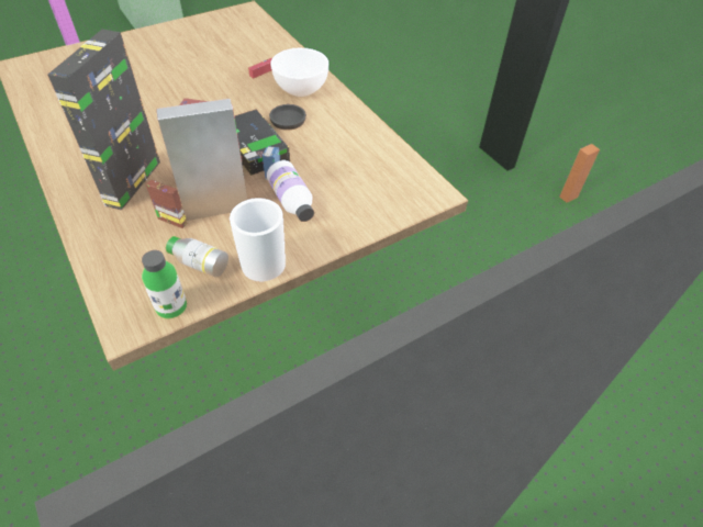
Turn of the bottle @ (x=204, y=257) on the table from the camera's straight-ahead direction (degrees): 67°
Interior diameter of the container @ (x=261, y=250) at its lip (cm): 6.8 centimetres
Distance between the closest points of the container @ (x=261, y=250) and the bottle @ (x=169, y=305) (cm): 9.6 centimetres
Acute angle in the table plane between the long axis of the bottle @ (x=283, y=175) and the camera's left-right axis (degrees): 64°
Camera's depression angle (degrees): 50°
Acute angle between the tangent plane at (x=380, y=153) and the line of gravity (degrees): 90°
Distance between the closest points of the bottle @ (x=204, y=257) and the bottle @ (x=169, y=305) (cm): 4.4 centimetres
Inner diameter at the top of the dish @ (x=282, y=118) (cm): 6.8 centimetres
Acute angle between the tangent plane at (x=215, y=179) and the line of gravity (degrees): 0°
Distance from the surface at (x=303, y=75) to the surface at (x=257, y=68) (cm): 10.6 centimetres
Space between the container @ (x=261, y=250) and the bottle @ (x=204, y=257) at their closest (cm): 1.8 centimetres
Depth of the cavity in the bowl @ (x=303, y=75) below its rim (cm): 6.2 centimetres
